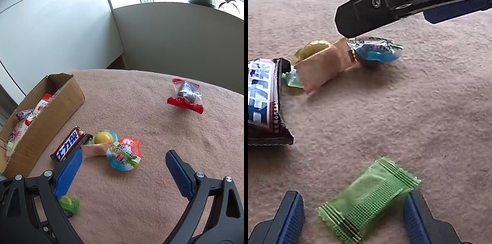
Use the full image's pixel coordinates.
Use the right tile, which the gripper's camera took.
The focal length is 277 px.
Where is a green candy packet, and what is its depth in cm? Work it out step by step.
Pixel: (368, 199)
Edge pixels: (352, 182), (384, 214)
Span in the image = sqrt((384 - 352)^2 + (214 - 182)^2) = 45 px
True span ≈ 2.1 cm
Distance = focal length * true span / span in the image = 277 * 2.1 / 45 = 12.9 cm
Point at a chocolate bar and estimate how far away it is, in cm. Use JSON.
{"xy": [258, 105], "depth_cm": 14.4}
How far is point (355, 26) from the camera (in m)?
0.13
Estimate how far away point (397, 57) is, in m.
0.19
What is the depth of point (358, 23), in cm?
13.0
